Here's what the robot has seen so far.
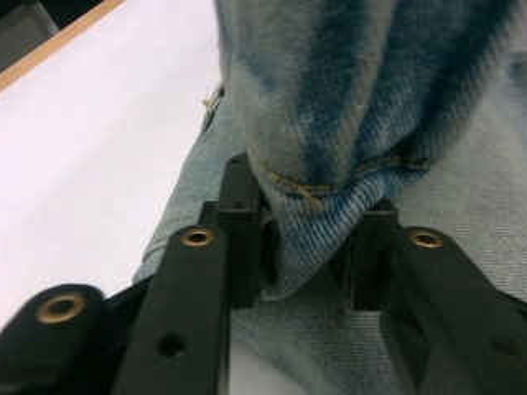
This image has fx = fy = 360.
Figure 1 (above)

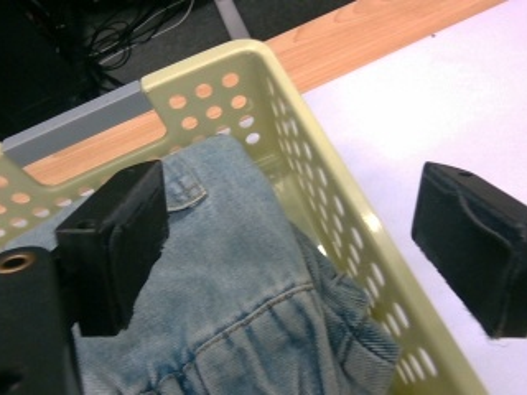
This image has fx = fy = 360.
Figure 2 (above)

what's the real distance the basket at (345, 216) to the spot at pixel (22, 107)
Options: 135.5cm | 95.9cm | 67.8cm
135.5cm
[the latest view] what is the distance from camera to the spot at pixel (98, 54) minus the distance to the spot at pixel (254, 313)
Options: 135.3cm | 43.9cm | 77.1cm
135.3cm
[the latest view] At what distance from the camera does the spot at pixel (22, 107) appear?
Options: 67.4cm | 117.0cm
117.0cm
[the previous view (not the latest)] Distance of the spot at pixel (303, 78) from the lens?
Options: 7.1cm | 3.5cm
7.1cm
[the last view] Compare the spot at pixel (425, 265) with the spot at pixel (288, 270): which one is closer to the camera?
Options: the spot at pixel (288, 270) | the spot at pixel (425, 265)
the spot at pixel (288, 270)
